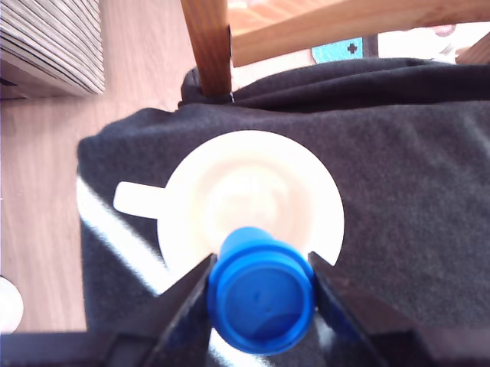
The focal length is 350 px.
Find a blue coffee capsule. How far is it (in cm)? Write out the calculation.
Pixel: (262, 292)
Opposite edges: (238, 349), (284, 242)
Size in the image = √((284 - 238)² + (349 - 242)²) = 116 px
Physical size ≈ 3.3 cm
Distance = focal length × physical size / size in the image = 350 × 3.3 / 116 = 10.0 cm
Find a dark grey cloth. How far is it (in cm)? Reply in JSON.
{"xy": [398, 168], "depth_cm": 23.5}
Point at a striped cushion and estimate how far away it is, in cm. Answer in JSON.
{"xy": [50, 38], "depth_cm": 57.8}
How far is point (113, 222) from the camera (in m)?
0.230
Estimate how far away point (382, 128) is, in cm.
23.5
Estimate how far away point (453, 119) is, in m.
0.236
